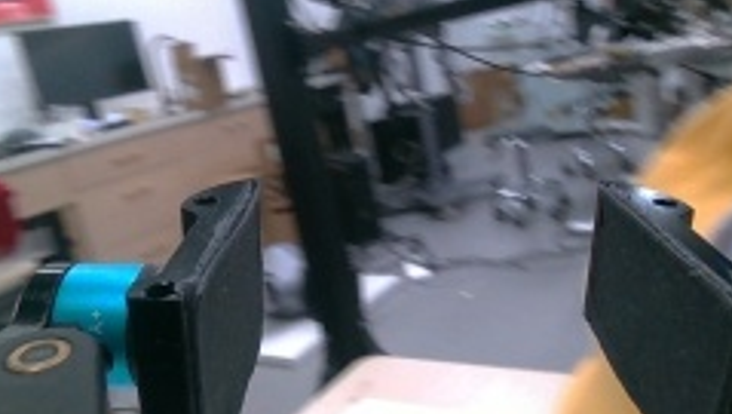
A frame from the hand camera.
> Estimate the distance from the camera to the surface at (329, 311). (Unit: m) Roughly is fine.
1.5 metres.
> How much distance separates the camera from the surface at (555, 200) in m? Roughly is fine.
3.4 metres.
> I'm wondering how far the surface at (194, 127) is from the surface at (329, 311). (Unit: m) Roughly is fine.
2.0 metres.
